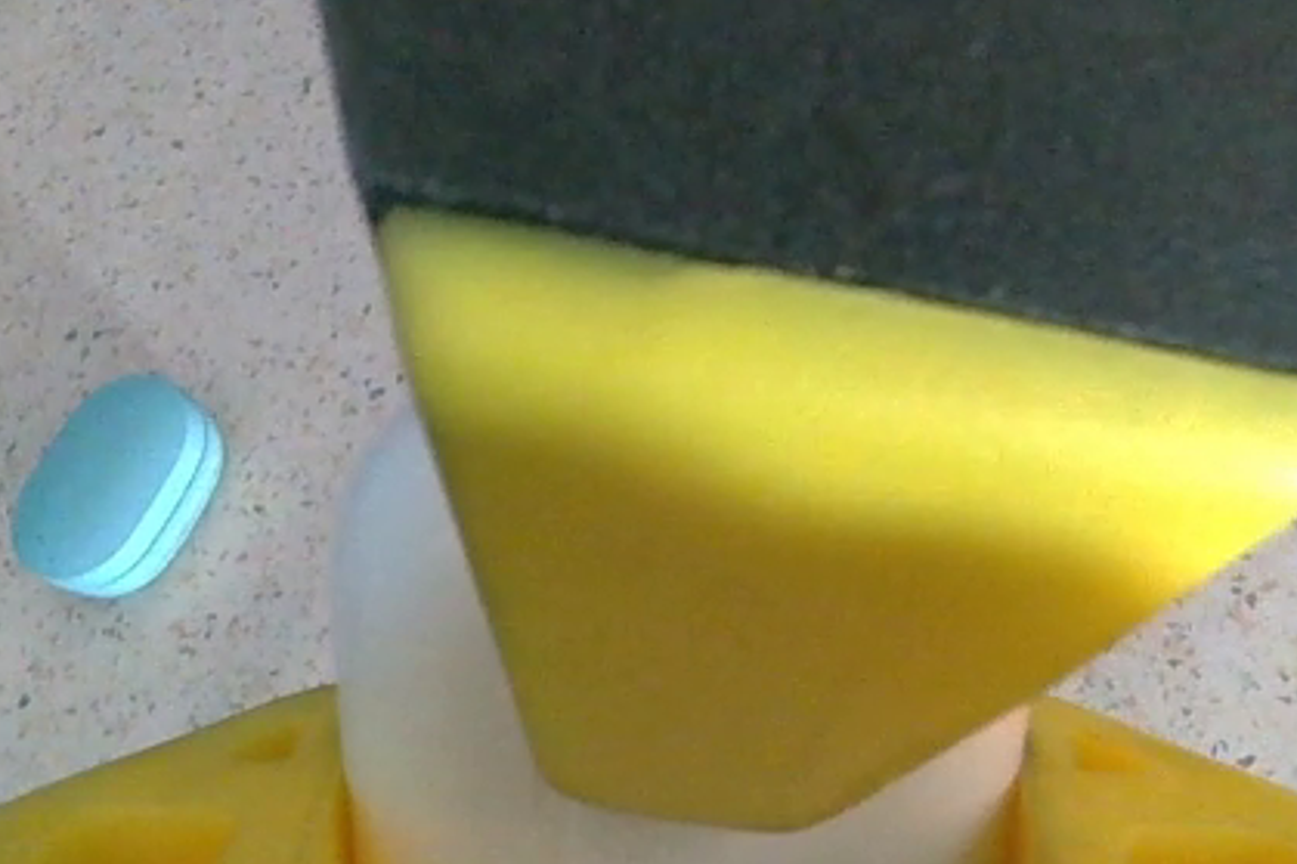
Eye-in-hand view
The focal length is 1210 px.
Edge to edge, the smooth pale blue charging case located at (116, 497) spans 2 inches.
